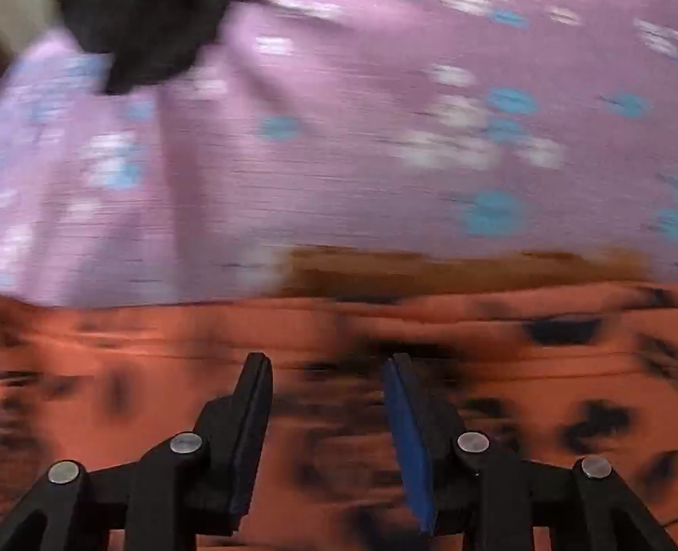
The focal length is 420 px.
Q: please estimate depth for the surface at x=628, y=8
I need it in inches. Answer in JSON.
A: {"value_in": 9.2}
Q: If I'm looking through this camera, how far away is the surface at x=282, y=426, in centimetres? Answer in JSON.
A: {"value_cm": 14.0}
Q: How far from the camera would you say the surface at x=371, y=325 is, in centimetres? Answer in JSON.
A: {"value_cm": 14.9}
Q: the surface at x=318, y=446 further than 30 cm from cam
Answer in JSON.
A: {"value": false}
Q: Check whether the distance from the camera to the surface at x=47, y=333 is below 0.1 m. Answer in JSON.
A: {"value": false}
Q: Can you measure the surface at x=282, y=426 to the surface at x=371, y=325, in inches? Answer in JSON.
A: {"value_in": 1.9}
